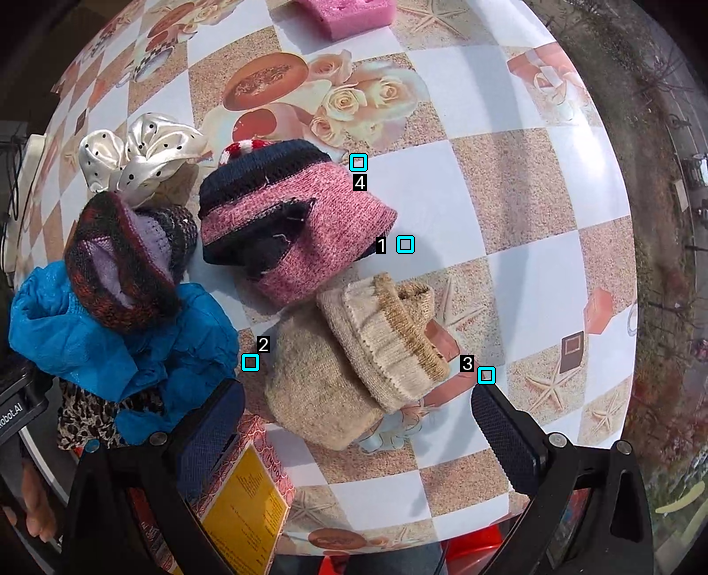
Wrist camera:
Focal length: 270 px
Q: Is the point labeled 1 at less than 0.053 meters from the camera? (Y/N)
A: N
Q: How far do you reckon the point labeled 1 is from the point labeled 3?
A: 0.082 meters
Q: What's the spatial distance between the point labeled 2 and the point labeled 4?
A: 0.114 meters
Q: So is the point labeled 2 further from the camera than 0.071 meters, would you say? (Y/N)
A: Y
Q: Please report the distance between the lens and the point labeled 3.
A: 0.132 meters
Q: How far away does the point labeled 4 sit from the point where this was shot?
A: 0.118 meters
